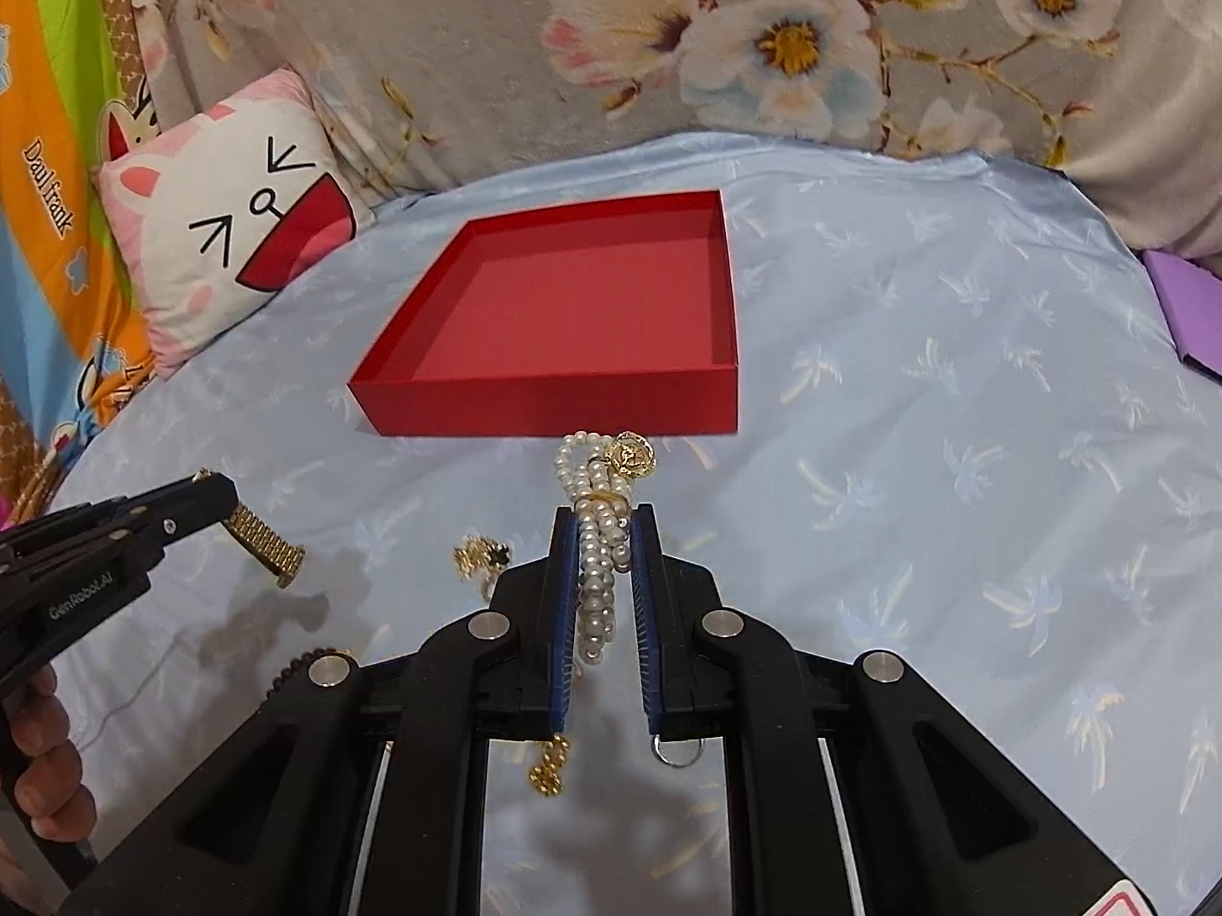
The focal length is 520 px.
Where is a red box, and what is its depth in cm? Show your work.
Pixel: (562, 319)
Edge pixels: (390, 321), (733, 311)
Span in the image = √((733 − 390)² + (321 − 311)²) = 343 px
Physical span ≈ 25.7 cm
Depth = focal length × physical span ÷ span in the image = 520 × 25.7 ÷ 343 = 39.0 cm
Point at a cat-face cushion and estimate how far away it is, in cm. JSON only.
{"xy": [226, 205], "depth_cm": 49.7}
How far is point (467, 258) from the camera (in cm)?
47.1
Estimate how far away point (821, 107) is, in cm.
47.4
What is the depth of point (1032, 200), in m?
0.399
